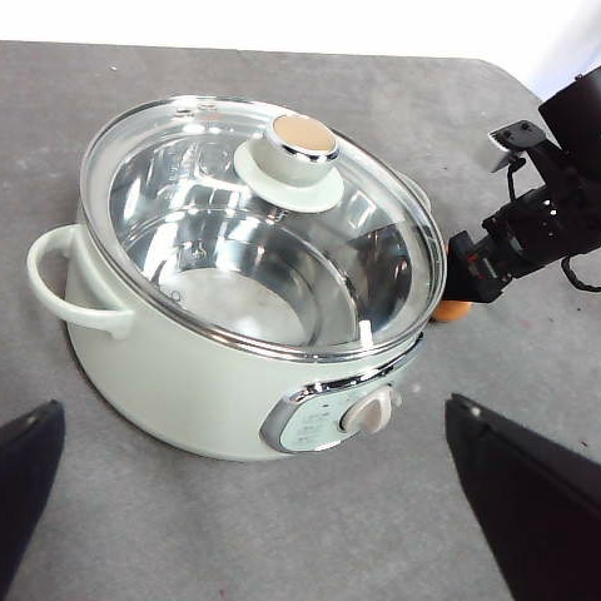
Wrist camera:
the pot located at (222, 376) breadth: 8.5 inches
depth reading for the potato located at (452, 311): 21.0 inches
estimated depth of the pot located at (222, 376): 11.9 inches
